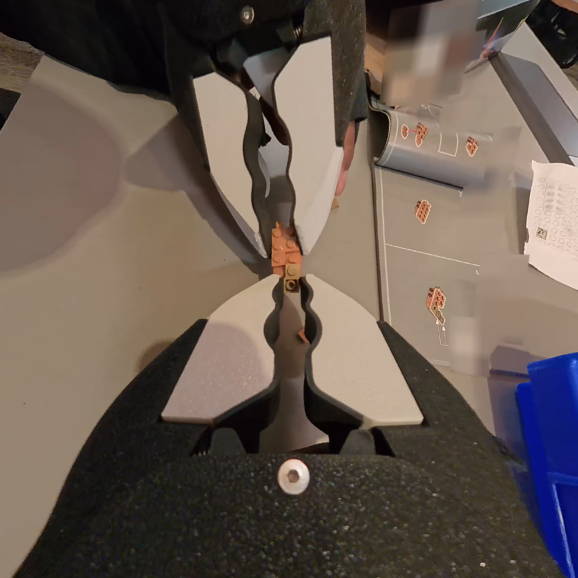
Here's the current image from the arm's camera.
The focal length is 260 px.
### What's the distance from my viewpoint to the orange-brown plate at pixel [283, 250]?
around 14.9 centimetres

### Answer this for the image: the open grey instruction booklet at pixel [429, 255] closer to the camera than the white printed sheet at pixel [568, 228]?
yes

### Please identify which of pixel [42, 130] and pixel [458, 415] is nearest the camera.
pixel [458, 415]

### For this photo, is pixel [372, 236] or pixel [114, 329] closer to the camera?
pixel [114, 329]

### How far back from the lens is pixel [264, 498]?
around 4.6 centimetres

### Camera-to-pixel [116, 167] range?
around 19.7 centimetres

